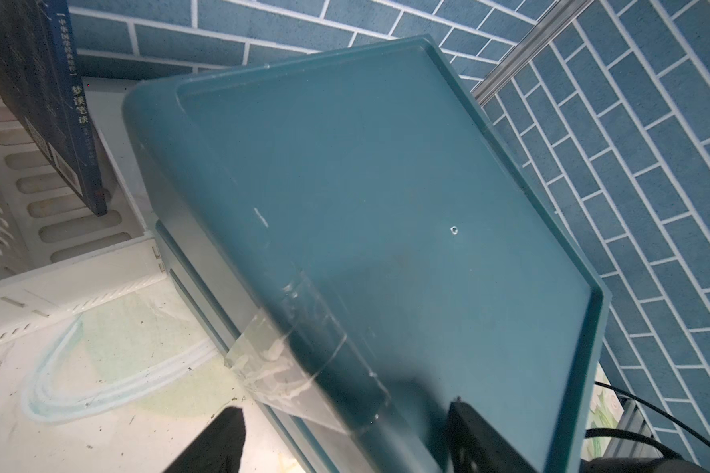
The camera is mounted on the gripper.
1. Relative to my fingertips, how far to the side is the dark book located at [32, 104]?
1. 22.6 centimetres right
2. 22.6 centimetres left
2. 22.6 centimetres left
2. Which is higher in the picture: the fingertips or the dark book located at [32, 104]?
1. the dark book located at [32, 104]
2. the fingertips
1. the dark book located at [32, 104]
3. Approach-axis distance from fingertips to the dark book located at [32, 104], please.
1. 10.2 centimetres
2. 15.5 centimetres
2. 15.5 centimetres
